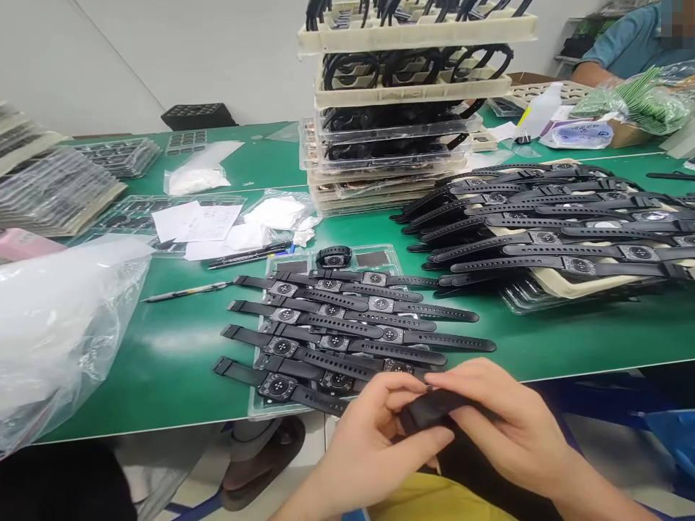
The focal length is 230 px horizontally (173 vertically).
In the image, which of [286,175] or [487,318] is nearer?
[487,318]

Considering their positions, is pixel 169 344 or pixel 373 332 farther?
pixel 169 344

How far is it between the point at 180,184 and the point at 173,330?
48.8 cm

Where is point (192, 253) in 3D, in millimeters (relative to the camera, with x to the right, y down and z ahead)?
(-284, -16, 449)

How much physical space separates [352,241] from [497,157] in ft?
1.786

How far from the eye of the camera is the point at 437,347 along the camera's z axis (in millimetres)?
298

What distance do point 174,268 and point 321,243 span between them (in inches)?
11.91

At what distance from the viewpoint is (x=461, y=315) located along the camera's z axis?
0.326 meters

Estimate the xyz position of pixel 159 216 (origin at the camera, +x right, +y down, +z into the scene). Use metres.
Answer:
(-0.414, -0.128, 0.545)

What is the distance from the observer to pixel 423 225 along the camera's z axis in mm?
460

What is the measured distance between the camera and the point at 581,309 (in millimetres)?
351

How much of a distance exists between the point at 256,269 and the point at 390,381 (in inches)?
12.55

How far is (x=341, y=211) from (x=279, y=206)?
0.465 feet

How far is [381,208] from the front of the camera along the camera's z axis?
0.487 meters

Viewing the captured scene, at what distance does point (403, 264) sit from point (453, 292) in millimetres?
102

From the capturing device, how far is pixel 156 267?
505 mm

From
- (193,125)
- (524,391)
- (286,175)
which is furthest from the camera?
(193,125)

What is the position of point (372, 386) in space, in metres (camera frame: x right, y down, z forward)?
(0.023, 0.149, 0.204)

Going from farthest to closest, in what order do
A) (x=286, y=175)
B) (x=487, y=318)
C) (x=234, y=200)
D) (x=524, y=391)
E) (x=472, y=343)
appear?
(x=286, y=175)
(x=234, y=200)
(x=487, y=318)
(x=472, y=343)
(x=524, y=391)

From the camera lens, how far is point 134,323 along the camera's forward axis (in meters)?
0.409

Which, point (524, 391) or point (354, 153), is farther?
point (354, 153)

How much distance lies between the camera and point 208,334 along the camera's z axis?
358 millimetres

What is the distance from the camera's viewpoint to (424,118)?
333 millimetres
